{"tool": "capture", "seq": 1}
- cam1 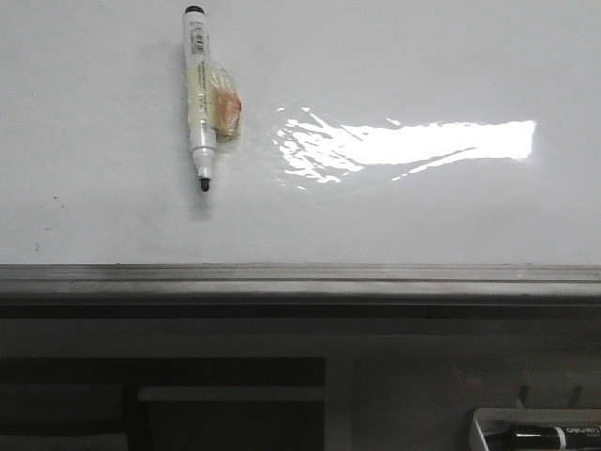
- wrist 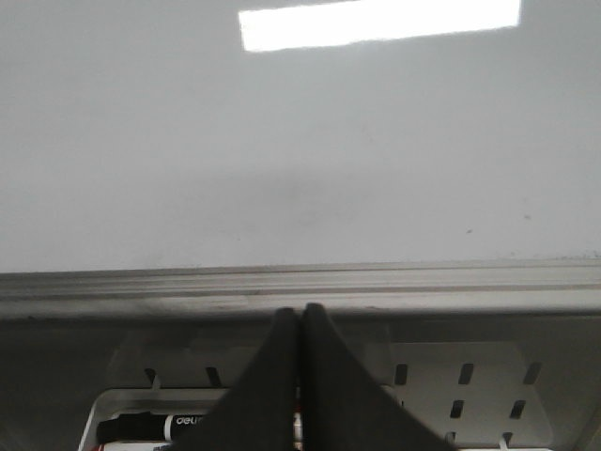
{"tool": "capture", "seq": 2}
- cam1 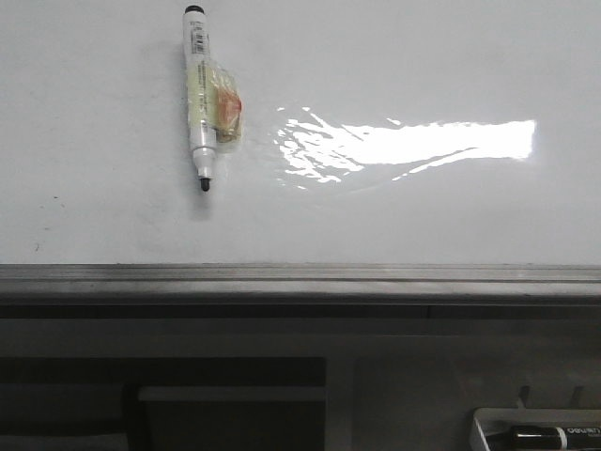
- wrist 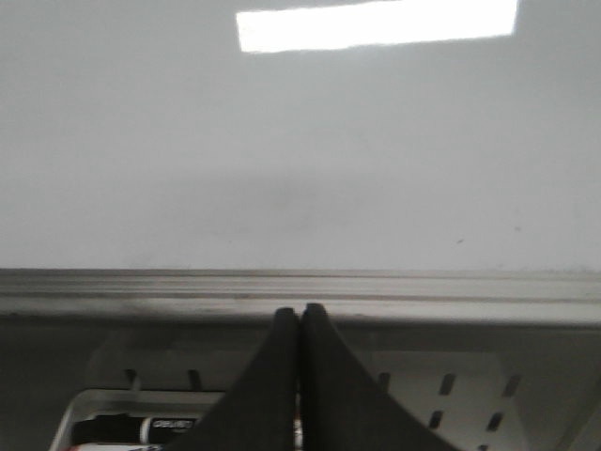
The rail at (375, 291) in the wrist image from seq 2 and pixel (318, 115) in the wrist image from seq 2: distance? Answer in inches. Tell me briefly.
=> Best guess: 2.9 inches.
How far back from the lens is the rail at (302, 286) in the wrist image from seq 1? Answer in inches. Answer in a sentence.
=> It's roughly 7.0 inches from the lens.
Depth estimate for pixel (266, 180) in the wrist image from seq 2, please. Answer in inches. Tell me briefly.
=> About 7.3 inches.
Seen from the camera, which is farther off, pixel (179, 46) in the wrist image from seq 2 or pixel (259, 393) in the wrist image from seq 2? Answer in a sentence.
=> I'd go with pixel (179, 46) in the wrist image from seq 2.
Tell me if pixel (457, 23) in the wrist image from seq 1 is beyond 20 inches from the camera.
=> no
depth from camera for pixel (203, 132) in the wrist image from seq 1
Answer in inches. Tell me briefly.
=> Approximately 7.4 inches.
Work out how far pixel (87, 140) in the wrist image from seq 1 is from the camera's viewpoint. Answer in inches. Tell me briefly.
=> About 7.5 inches from the camera.
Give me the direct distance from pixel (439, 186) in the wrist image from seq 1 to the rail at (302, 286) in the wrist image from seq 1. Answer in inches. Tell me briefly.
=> Straight line: 2.6 inches.
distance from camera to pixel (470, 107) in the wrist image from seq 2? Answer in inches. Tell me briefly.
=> 7.2 inches from the camera.
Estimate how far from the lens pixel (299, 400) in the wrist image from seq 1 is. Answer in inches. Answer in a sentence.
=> The camera is 3.9 inches from pixel (299, 400) in the wrist image from seq 1.
